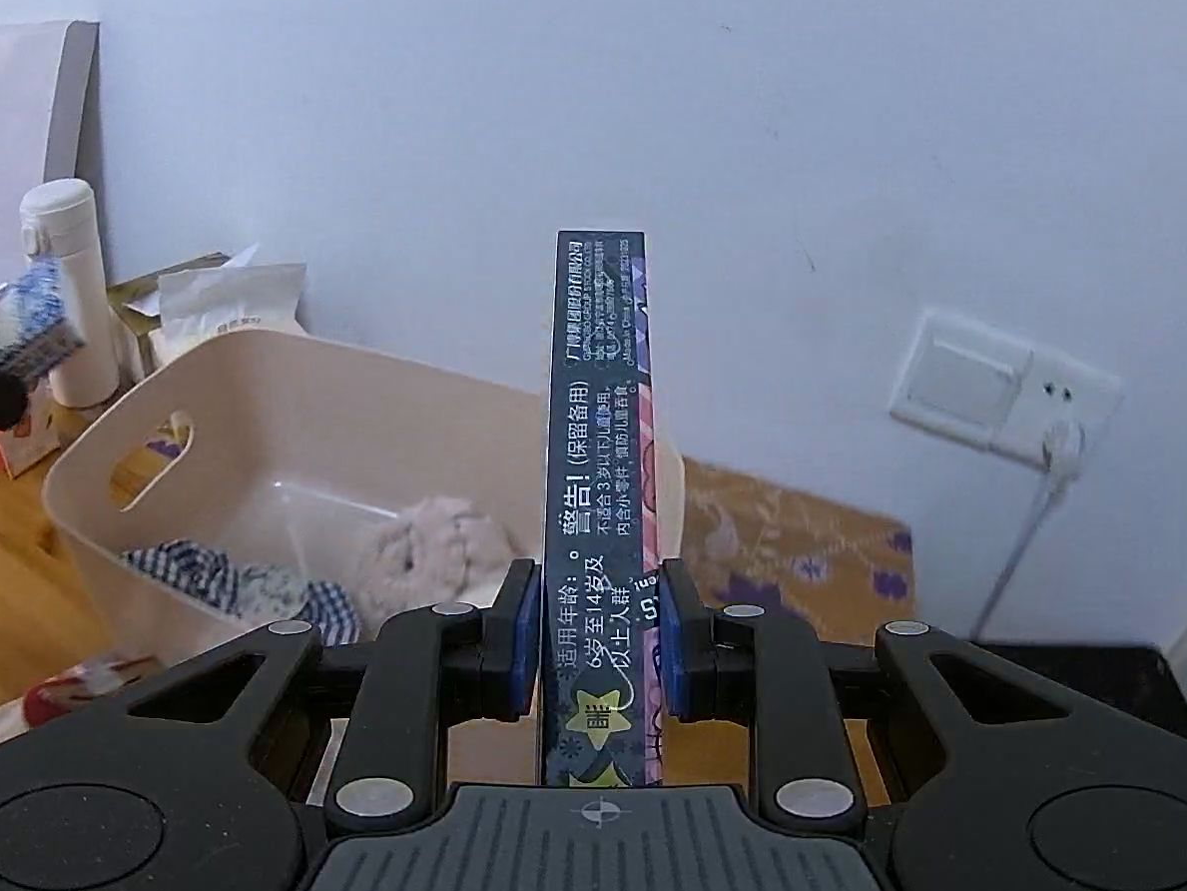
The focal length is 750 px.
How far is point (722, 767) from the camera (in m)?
0.359
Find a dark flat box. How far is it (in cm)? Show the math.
Location: (598, 464)
Edges: (545, 508), (655, 510)
Span in the image = √((655 − 545)² + (510 − 508)²) = 110 px
Physical span ≈ 1.9 cm
Depth = focal length × physical span ÷ span in the image = 750 × 1.9 ÷ 110 = 13.0 cm
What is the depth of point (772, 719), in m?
0.070
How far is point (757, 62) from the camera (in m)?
0.438
